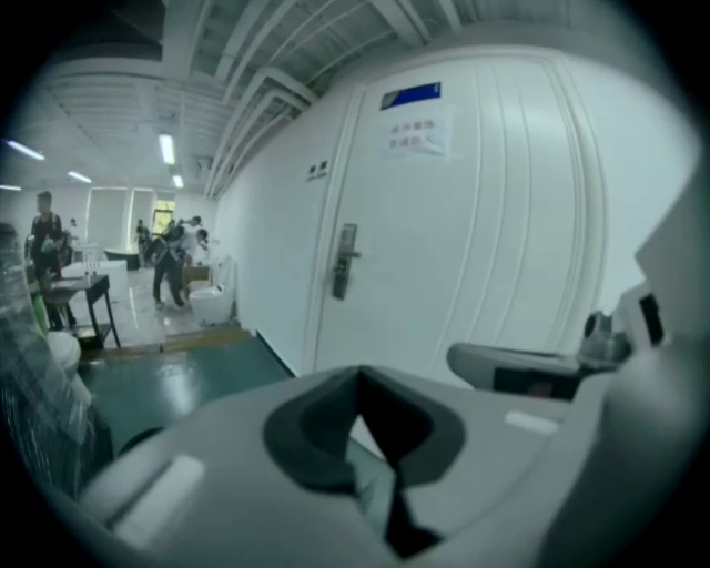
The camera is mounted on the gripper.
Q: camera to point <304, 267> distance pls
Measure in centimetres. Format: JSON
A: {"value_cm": 96.3}
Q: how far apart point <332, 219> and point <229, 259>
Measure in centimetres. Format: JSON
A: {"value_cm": 226.6}
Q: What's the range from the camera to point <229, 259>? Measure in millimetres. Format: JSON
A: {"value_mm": 2139}
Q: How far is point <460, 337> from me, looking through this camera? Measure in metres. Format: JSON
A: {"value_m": 0.460}
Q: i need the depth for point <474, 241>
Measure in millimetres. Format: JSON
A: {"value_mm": 428}
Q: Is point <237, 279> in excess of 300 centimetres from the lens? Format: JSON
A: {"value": false}
